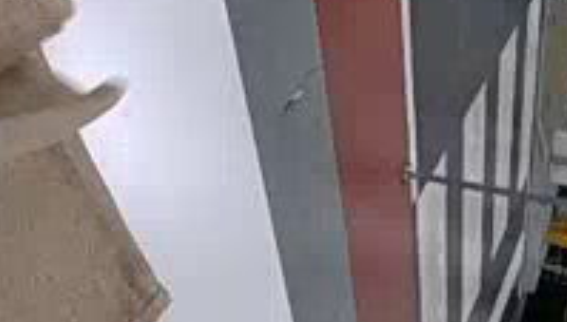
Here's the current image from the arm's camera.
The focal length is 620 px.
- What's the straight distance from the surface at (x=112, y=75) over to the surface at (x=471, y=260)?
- 541.9 centimeters.
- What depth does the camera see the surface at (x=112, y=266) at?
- 41.2 centimeters.
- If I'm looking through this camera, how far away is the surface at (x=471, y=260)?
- 547.8 centimeters.
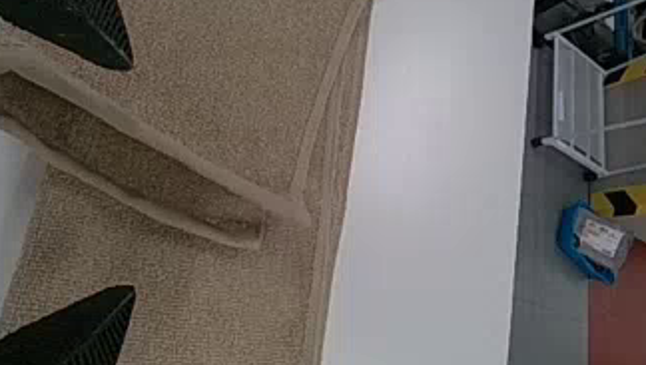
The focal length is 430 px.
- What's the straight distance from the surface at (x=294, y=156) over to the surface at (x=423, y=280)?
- 13.9 centimeters.
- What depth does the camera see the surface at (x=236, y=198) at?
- 24.4 centimeters.
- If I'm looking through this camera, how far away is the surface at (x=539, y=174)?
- 183.6 centimeters.
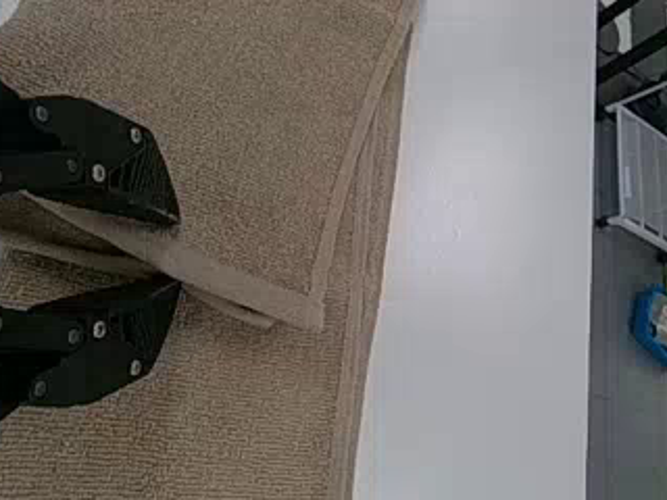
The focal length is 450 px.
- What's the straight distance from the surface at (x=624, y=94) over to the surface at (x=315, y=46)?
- 227.1 centimeters.
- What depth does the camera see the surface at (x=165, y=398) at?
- 19.6 centimeters.
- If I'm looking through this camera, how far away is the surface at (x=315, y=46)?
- 27.0 centimeters.
